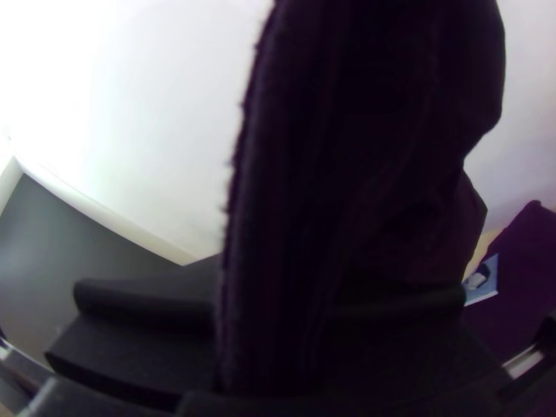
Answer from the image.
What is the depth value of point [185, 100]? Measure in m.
Somewhere near 0.399 metres.
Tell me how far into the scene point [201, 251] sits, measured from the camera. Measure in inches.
It's 49.7 inches away.
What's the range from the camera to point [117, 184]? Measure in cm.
That's 80.0 centimetres.
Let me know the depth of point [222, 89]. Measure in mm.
365 millimetres or so.
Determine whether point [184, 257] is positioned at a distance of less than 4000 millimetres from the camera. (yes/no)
yes
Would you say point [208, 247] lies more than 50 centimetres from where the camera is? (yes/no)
yes
